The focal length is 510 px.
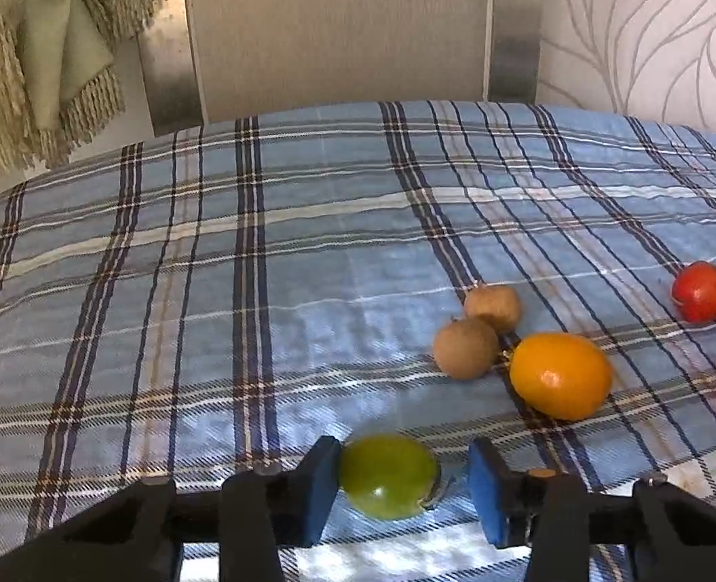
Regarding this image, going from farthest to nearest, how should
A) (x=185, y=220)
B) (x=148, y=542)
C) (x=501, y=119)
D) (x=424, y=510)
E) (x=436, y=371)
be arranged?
(x=501, y=119) → (x=185, y=220) → (x=436, y=371) → (x=424, y=510) → (x=148, y=542)

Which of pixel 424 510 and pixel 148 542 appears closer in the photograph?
pixel 148 542

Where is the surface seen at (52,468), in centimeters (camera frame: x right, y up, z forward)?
(-12.4, -6.7, 16.7)

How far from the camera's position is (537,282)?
0.798 feet

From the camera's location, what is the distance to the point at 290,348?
215mm

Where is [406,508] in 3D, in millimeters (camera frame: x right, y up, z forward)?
(14, -64, 139)

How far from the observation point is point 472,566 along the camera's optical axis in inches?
5.22

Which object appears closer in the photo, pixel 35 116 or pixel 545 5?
pixel 35 116

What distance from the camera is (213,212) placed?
1.037 feet

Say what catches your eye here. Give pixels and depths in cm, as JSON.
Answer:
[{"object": "red fruit", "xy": [700, 291], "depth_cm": 20.2}, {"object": "green fruit", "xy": [390, 476], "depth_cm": 13.9}, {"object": "yellow-orange fruit", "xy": [561, 375], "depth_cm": 16.4}]

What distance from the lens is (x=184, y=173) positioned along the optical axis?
333 mm

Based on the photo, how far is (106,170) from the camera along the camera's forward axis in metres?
0.334

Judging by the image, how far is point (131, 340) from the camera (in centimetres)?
22.4

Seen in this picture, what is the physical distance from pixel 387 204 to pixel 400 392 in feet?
0.486

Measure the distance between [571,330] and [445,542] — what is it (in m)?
0.117

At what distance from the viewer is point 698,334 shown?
8.06 inches

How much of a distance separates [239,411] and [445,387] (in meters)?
0.080

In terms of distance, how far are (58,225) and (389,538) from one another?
306 mm
